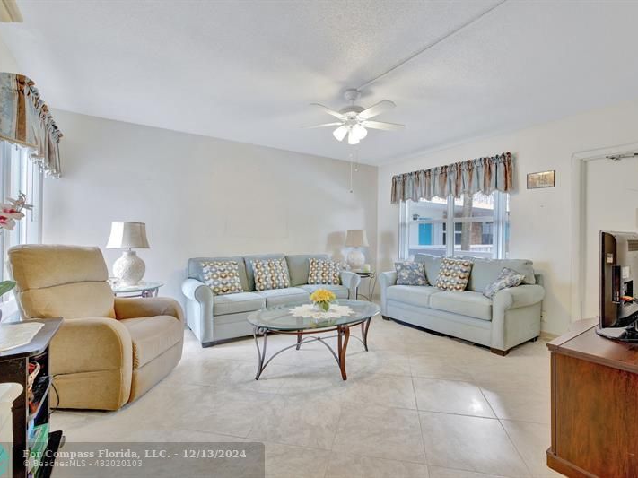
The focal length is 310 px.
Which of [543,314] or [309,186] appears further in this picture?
[309,186]

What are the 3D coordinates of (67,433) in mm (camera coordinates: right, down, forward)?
(-1431, 1113, 1842)

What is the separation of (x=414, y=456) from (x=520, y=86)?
9.38 feet

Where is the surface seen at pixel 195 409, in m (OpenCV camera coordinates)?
(-0.80, 1.11, 2.07)

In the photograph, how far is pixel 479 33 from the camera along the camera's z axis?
1.89m

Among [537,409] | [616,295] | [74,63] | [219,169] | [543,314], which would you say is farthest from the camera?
[219,169]

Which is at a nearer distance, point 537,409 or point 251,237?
point 537,409

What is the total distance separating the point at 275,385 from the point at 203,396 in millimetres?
505

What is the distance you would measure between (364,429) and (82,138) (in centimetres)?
386

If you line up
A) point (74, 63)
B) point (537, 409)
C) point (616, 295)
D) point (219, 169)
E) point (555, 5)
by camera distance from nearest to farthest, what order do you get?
point (616, 295) → point (555, 5) → point (537, 409) → point (74, 63) → point (219, 169)

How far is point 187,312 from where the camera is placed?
3.81 meters

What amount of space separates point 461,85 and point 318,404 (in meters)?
2.72

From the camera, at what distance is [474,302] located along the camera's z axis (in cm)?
310

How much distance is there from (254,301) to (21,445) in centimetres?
223

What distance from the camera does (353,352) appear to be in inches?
118

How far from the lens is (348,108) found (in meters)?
2.76

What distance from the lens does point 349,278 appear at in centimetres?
422

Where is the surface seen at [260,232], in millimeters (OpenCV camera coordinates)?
(-825, -89, 4485)

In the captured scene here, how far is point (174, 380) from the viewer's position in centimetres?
248

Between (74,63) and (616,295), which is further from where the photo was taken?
(74,63)

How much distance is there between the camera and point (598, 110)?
9.74ft

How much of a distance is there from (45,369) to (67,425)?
0.50 metres

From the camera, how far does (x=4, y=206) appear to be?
1576 millimetres
